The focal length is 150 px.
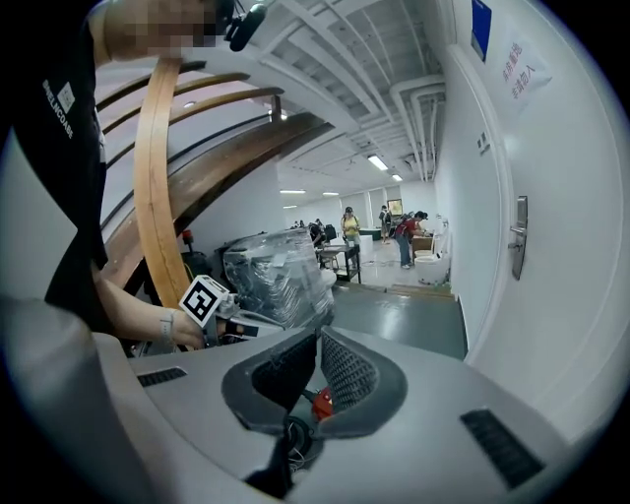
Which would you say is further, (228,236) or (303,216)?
(303,216)

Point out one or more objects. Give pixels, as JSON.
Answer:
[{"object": "vacuum cleaner", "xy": [321, 402]}]

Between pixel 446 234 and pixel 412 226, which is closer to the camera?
pixel 446 234

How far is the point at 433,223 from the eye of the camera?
443.2 cm

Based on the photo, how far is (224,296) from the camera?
9.08 inches

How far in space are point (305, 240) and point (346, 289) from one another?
1.399 m

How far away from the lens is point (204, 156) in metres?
0.664

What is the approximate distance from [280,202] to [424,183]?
4.902 metres

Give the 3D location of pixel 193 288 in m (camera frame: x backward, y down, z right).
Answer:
(-0.212, 0.062, -0.218)

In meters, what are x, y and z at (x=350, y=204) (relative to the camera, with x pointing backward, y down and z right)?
(-5.125, -1.771, 1.174)

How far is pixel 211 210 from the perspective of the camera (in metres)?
1.752

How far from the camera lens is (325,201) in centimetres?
527.4

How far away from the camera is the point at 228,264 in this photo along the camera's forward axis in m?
1.114

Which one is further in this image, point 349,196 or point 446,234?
point 349,196

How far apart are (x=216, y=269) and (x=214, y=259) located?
0.140 meters

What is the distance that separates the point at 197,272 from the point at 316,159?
3421 mm

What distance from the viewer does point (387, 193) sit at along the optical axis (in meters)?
4.774

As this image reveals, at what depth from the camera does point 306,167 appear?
3705mm
